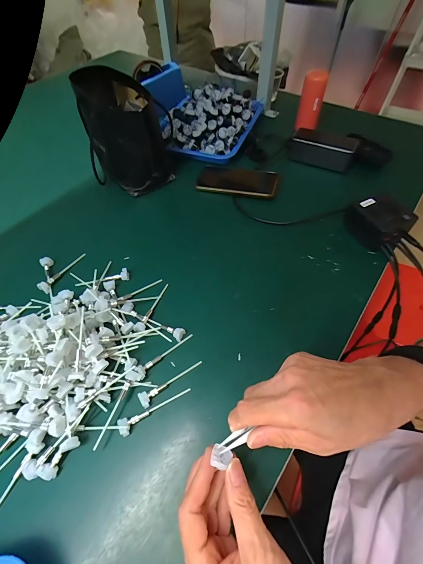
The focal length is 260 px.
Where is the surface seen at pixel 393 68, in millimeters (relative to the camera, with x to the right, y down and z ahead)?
(1271, -1489, 1798)

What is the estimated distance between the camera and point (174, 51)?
0.761m

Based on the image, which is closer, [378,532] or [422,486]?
[422,486]

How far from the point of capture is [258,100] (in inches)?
27.09

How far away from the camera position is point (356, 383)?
0.207 meters

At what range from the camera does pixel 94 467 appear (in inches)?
11.14

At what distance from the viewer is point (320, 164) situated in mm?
567

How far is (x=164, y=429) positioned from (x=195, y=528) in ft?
0.418

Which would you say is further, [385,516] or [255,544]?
[385,516]

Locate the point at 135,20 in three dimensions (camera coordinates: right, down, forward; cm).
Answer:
(-57.8, -198.6, 195.8)

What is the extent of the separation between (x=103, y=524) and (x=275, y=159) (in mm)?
674

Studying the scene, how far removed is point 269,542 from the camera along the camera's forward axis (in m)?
0.179

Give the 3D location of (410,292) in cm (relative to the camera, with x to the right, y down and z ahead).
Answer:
(54.5, 2.8, 70.7)

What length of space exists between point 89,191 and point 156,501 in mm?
558

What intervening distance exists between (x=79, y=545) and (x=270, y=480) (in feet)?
0.644

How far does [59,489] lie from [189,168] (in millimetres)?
580

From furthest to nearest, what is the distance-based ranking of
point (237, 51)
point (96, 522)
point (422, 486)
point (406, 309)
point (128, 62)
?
1. point (237, 51)
2. point (128, 62)
3. point (406, 309)
4. point (96, 522)
5. point (422, 486)

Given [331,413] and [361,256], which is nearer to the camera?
[331,413]

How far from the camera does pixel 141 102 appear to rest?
1.598 ft

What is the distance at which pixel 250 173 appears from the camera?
22.43 inches

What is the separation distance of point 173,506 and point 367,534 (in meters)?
0.216

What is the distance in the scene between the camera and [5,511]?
0.859ft

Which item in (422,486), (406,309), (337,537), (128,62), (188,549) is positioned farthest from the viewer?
(128,62)
